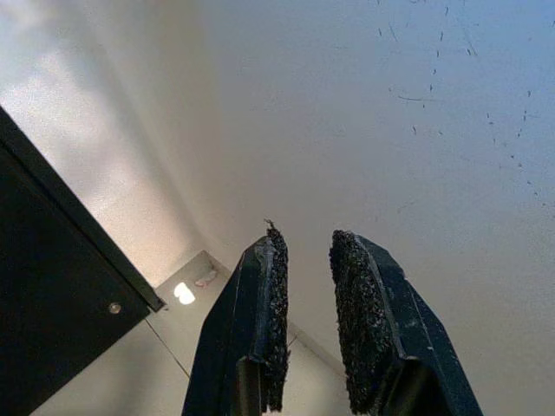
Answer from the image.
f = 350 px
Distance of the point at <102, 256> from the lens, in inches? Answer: 33.9 inches
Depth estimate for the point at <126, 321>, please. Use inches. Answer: 38.3 inches
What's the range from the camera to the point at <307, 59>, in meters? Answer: 0.282 meters
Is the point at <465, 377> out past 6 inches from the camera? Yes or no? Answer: no
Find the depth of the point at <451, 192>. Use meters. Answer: 0.253 meters
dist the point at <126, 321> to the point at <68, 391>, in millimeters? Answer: 219 millimeters
